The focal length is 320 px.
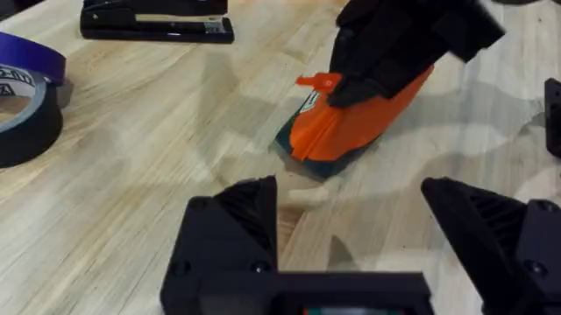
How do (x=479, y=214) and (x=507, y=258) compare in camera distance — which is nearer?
(x=507, y=258)

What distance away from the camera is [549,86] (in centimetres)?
58.6

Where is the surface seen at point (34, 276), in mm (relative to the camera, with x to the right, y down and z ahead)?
(-190, 90, 249)

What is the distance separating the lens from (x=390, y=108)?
1.172 ft

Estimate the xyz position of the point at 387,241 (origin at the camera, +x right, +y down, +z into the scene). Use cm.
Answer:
(11.8, 8.7, 34.4)

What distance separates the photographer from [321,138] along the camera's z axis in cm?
31.5

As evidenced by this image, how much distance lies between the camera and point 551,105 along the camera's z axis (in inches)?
21.62

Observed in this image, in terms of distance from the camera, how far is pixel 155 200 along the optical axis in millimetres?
303

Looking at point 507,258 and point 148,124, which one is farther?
point 148,124

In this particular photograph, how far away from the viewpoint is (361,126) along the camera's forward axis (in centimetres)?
33.7

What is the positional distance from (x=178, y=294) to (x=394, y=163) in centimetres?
35.6

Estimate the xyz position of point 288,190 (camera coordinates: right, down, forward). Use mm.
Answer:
(12, 32, 345)

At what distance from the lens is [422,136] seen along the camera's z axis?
17.38 inches

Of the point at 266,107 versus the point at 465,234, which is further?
the point at 266,107

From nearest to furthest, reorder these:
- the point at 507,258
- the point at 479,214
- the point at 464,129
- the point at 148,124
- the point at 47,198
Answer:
the point at 507,258 < the point at 479,214 < the point at 47,198 < the point at 148,124 < the point at 464,129

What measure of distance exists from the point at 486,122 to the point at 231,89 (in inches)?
15.46

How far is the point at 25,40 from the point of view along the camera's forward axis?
26.7 centimetres

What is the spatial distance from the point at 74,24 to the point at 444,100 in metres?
0.53

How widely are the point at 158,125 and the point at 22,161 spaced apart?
12.3cm

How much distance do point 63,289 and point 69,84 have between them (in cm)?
21.4

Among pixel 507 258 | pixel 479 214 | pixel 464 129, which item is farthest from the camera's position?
pixel 464 129

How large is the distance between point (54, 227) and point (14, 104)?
140mm

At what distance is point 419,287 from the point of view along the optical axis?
8.7 centimetres
